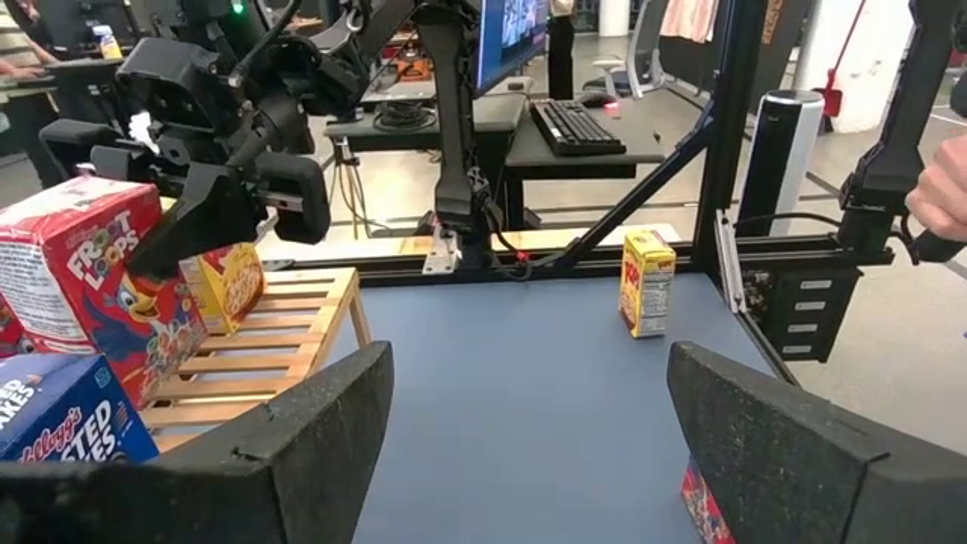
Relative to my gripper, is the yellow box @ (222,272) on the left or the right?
left
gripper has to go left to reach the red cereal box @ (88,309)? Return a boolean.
True
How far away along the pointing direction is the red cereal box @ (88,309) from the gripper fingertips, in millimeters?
131
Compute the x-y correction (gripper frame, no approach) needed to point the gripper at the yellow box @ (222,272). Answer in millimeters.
left by 228 / down by 78
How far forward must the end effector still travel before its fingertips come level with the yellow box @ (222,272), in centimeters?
27.8
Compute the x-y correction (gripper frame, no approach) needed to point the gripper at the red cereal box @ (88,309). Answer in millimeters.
left by 216 / down by 45
